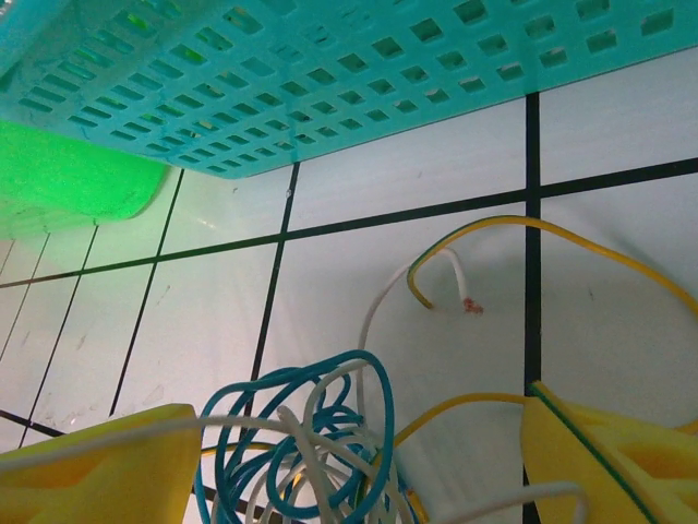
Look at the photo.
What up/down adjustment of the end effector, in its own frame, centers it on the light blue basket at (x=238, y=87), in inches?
up: 2.5 in
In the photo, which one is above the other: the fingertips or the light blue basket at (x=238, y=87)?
the light blue basket at (x=238, y=87)
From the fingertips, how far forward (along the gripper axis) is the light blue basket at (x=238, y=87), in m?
around 0.065 m
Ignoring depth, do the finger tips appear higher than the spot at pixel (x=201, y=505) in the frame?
yes
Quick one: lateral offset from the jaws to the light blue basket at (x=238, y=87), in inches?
left: 1.3 in
